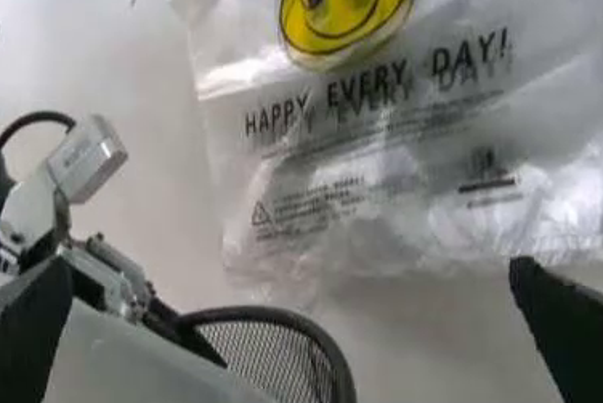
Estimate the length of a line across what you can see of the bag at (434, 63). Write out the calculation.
Real size ≈ 31.4 cm
Edges: (197, 83), (602, 49)
Apparent size = sqrt((602 - 197)^2 + (83 - 49)^2) = 406 px
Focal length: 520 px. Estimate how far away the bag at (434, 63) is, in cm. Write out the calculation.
Distance = focal length * real size / apparent size = 520 * 31.4 / 406 = 40.2 cm
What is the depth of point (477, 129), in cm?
36.8
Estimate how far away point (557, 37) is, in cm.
33.5
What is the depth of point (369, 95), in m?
0.397
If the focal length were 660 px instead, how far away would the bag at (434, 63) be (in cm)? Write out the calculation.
Distance = focal length * real size / apparent size = 660 * 31.4 / 406 = 51.0 cm
